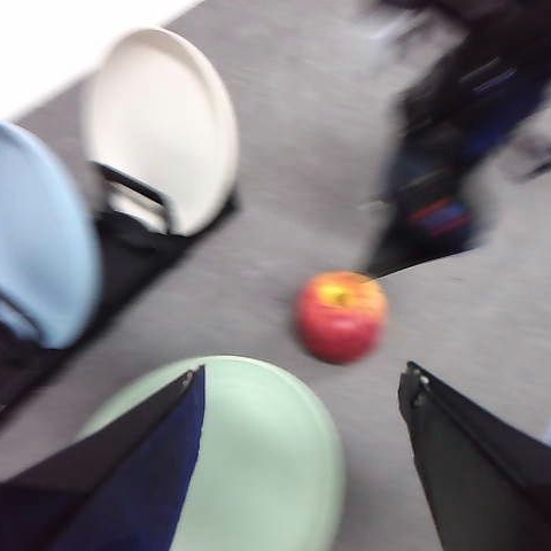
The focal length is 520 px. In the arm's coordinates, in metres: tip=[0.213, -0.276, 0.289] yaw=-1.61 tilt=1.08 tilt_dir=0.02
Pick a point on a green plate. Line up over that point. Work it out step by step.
Green plate: pixel (266, 487)
Spot straight below the gripper: below the picture
Gap right in the picture ≈ -0.062 m
Gap up in the picture ≈ 0.073 m
Picture right, in the arm's axes = (cos(yaw), sin(yaw)) = (cos(-1.61), sin(-1.61)) = (-0.039, -0.999)
Picture up, in the arm's axes = (-sin(yaw), cos(yaw)) = (0.999, -0.039)
Move = gap right × picture right + gap up × picture up = -0.062 × (-0.039, -0.999) + 0.073 × (0.999, -0.039) = (0.075, 0.059) m
Target = tip + move = (0.213, -0.276) + (0.075, 0.059) = (0.288, -0.217) m
Length of the move = √(0.075² + 0.059²) = 0.095 m
Lined up already (within 0.02 m)? 0.095 ≥ 0.02, so no
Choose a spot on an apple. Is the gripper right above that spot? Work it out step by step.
Apple: pixel (343, 307)
Spot straight below the gripper: below the picture
Gap right in the picture ≈ 0.007 m
Gap up in the picture ≈ 0.185 m
Picture right, in the arm's axes = (cos(yaw), sin(yaw)) = (cos(-1.61), sin(-1.61)) = (-0.039, -0.999)
Picture up, in the arm's axes = (-sin(yaw), cos(yaw)) = (0.999, -0.039)
Move = gap right × picture right + gap up × picture up = 0.007 × (-0.039, -0.999) + 0.185 × (0.999, -0.039) = (0.185, -0.014) m
Target = tip + move = (0.213, -0.276) + (0.185, -0.014) = (0.398, -0.290) m
Length of the move = √(0.185² + (-0.014)²) = 0.186 m
Lined up (within 0.02 m)? 0.186 ≥ 0.02, so no
